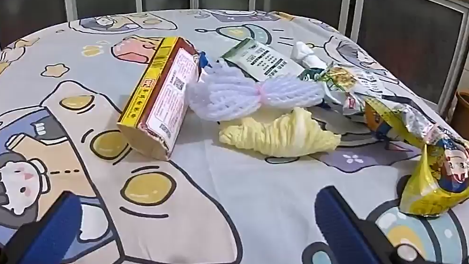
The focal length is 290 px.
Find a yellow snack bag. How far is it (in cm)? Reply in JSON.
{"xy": [438, 176], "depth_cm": 19.5}
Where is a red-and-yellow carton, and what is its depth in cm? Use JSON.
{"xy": [161, 97], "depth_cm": 26.4}
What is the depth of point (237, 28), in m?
0.68
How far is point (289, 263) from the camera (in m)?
0.17
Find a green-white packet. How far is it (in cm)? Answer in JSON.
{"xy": [261, 61], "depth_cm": 39.5}
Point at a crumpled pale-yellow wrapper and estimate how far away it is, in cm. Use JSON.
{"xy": [280, 136], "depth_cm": 26.9}
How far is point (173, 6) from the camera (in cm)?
196.1
